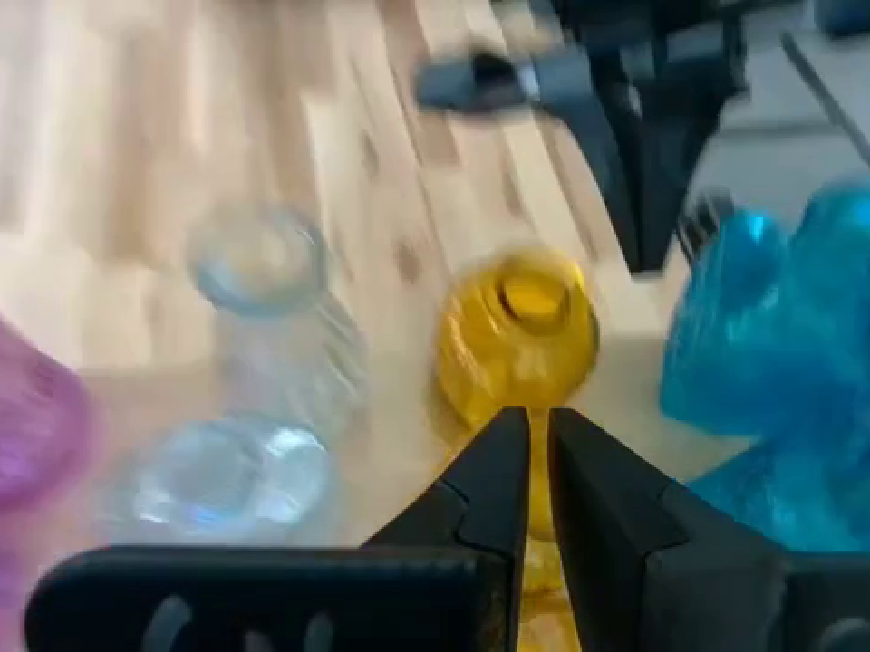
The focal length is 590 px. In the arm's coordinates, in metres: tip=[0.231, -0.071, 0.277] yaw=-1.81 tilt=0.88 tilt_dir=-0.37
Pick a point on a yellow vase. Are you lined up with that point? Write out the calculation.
Yellow vase: at (517, 323)
Going straight down, the gripper lands at: (436, 597)
Error right in the picture ~ 0.008 m
Error up in the picture ~ 0.061 m
Picture right, in the arm's axes = (cos(yaw), sin(yaw)) = (cos(-1.81), sin(-1.81)) = (-0.237, -0.972)
Picture up, in the arm's axes = (-sin(yaw), cos(yaw)) = (0.972, -0.237)
Move = error right * picture right + error up * picture up = 0.008 * (-0.237, -0.972) + 0.061 * (0.972, -0.237) = (0.057, -0.022) m
New position = tip + move = (0.231, -0.071) + (0.057, -0.022) = (0.288, -0.093) m
Length of the move = sqrt(0.057**2 + (-0.022)**2) = 0.061 m
Lined up (within 0.02 m)? 0.061 >= 0.02, so no
